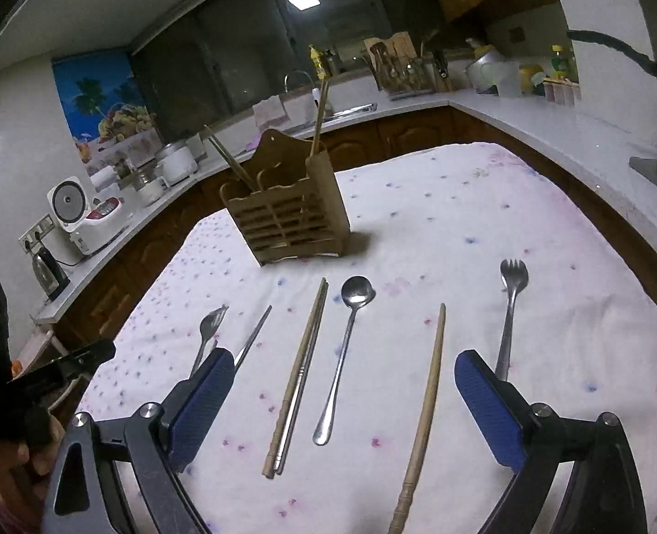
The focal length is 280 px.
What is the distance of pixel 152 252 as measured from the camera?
3.863 feet

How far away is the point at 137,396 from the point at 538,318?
1.543 ft

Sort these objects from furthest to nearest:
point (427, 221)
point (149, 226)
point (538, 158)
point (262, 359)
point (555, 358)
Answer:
point (149, 226) → point (538, 158) → point (427, 221) → point (262, 359) → point (555, 358)

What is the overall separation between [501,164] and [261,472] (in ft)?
1.903

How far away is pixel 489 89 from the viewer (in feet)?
3.102

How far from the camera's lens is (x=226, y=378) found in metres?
0.099

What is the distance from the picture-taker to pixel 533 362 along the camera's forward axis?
0.171m

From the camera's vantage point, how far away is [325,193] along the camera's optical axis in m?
0.353

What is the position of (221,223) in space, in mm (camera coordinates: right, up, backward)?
(-275, 111, -687)

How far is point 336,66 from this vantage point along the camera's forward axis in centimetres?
151.1

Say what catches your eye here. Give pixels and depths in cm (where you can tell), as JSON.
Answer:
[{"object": "wooden chopstick", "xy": [424, 410], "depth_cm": 18.3}, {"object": "small fork", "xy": [509, 313], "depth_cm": 21.7}, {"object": "wooden slatted utensil holder", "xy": [286, 222], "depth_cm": 38.0}, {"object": "dish rack", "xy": [401, 70], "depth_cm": 128.4}, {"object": "rice cooker", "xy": [83, 212]}, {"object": "spoon", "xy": [343, 359], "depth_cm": 24.8}]

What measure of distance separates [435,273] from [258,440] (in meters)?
0.244

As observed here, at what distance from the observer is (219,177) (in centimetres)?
148.6

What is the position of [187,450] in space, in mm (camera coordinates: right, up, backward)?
(-43, -54, -63)

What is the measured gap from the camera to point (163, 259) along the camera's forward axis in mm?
1239

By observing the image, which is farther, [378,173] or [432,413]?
[378,173]

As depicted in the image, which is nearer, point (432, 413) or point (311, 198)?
point (432, 413)

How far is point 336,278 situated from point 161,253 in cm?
122.0
